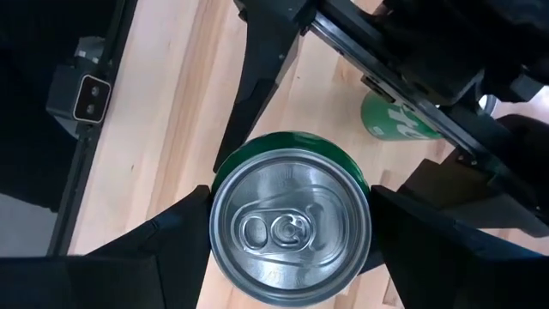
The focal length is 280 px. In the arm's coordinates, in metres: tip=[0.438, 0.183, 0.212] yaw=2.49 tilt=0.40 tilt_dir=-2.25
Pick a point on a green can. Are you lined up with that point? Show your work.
Green can: pixel (391, 123)
Spot straight below the gripper: (300, 200)
Gap right in the picture ≈ 0.099 m
Gap up in the picture ≈ 0.053 m
Picture right, in the arm's axes = (cos(yaw), sin(yaw)) = (cos(2.49), sin(2.49)) = (-0.795, 0.606)
Picture up, in the arm's axes = (-sin(yaw), cos(yaw)) = (-0.606, -0.795)
Move = gap right * picture right + gap up * picture up = 0.099 * (-0.795, 0.606) + 0.053 * (-0.606, -0.795) = (-0.111, 0.018) m
Target = tip + move = (0.438, 0.183) + (-0.111, 0.018) = (0.327, 0.201) m
Length of the move = sqrt((-0.111)^2 + 0.018^2) = 0.112 m
Lined up (within 0.02 m)? 0.112 >= 0.02, so no
